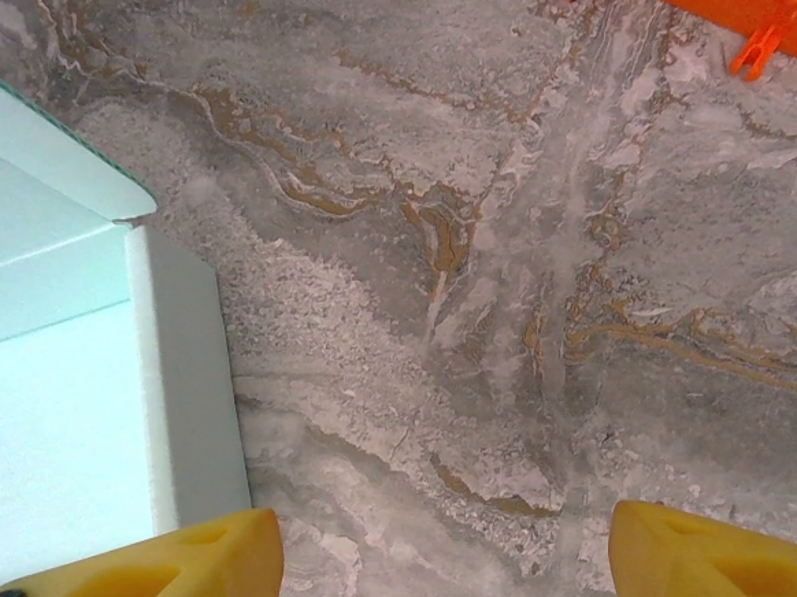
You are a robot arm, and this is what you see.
Q1. What is the distance that the fingertips are from the box at (119, 438) in cm?
A1. 14.1 centimetres

